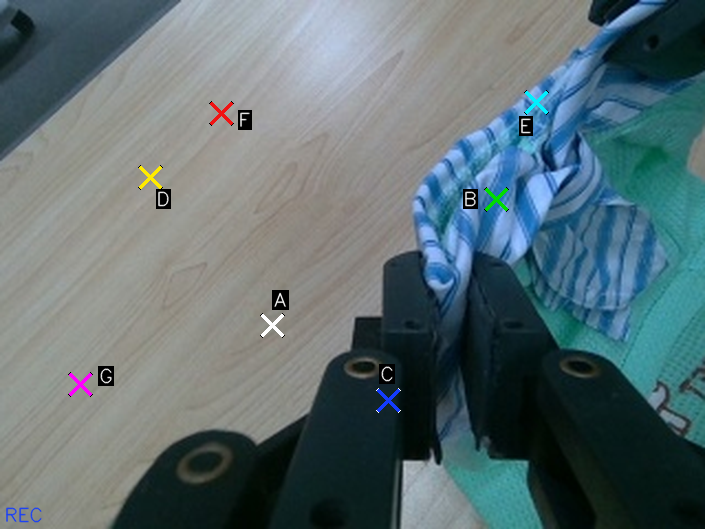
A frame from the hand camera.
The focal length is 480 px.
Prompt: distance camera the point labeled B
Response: 3.6 in

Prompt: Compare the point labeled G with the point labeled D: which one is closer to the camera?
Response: the point labeled G

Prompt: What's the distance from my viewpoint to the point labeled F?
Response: 12.1 in

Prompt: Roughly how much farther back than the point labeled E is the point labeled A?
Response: 5.3 in

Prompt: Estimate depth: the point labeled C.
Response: 2.4 in

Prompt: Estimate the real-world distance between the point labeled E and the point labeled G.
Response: 9.9 in

